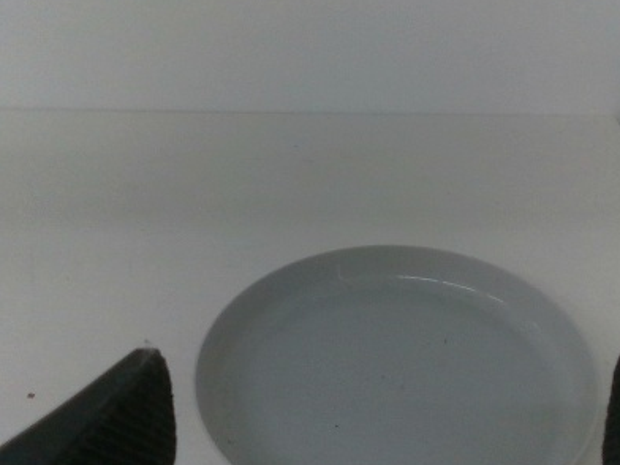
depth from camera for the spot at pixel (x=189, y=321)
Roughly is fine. 394 millimeters.
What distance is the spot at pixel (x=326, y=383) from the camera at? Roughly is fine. 348 millimeters.
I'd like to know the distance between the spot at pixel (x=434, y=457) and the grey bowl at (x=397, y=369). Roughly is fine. 55 millimeters.
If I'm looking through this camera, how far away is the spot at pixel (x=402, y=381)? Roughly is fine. 348 millimeters.
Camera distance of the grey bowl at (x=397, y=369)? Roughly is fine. 356 millimeters.
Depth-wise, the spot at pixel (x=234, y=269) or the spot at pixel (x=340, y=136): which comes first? The spot at pixel (x=234, y=269).
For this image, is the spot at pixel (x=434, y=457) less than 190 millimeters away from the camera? No.
